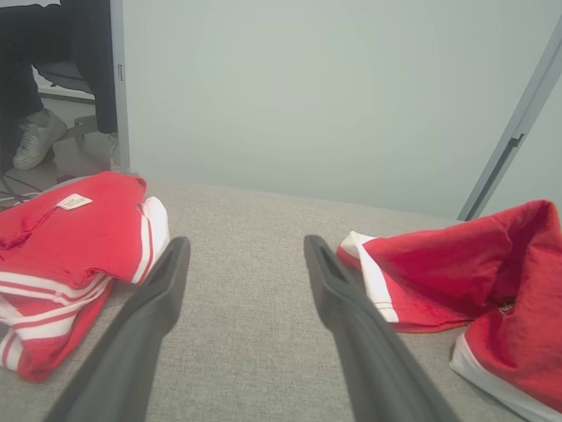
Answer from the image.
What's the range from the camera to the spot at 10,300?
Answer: 0.187 meters
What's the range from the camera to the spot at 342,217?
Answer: 0.440 meters
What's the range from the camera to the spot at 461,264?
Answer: 0.269 meters
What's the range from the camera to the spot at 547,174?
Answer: 0.832 meters
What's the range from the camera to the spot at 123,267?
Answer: 0.216 meters
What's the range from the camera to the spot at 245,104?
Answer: 0.687 meters
